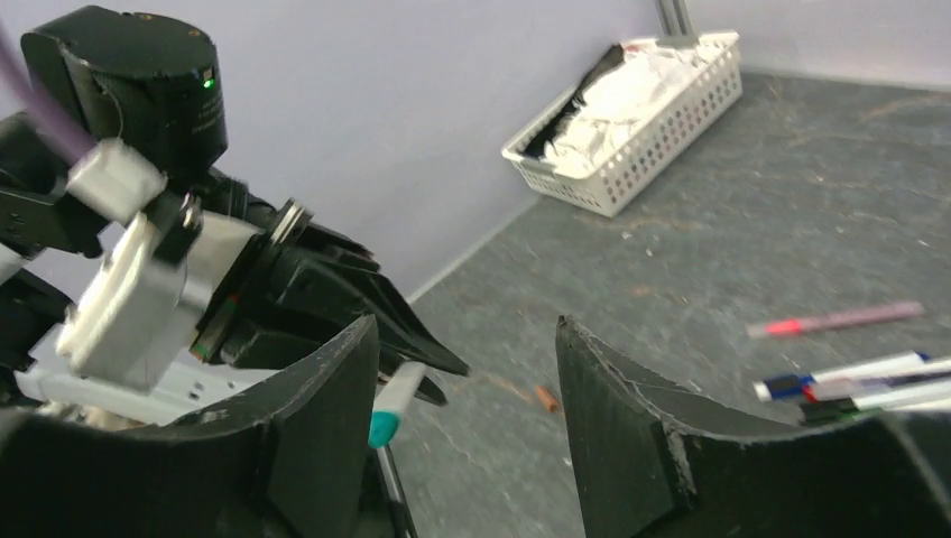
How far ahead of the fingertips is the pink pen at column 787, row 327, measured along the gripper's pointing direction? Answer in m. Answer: 0.14
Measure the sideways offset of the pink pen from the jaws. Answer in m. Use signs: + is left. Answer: -0.27
